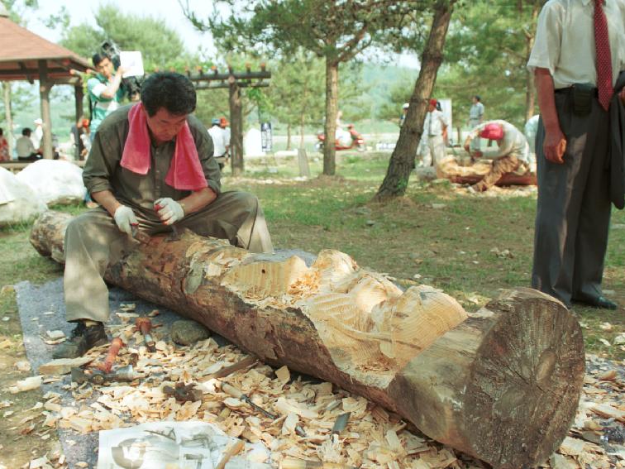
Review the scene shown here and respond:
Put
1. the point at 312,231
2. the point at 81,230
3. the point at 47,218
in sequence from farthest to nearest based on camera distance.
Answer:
1. the point at 312,231
2. the point at 47,218
3. the point at 81,230

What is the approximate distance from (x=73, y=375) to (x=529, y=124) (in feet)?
29.2

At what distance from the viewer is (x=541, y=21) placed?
3.06 metres

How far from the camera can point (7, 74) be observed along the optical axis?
484 inches

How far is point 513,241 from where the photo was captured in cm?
517

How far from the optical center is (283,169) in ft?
53.3

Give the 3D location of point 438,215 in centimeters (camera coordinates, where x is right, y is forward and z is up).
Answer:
(142, 647, 22)

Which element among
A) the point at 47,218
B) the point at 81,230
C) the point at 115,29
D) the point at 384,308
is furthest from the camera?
the point at 115,29

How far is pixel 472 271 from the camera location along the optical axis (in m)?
4.11

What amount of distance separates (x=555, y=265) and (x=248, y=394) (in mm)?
1879

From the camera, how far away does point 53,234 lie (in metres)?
4.02

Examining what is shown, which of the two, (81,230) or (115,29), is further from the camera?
(115,29)

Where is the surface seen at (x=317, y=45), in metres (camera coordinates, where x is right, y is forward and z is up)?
(0.07, 7.77, 2.57)

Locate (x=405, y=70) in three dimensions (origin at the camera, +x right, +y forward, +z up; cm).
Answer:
(565, 3475, 996)

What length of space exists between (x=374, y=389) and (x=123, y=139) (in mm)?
1898

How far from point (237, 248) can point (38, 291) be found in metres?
1.66

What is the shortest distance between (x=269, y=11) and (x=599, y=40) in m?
4.62

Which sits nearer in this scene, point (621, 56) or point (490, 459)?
point (490, 459)

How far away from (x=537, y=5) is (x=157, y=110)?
11.1 m

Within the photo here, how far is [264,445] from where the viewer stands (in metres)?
1.86

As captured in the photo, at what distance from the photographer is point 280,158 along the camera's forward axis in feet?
69.0

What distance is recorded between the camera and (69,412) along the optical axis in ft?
6.94

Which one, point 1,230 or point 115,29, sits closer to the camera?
point 1,230
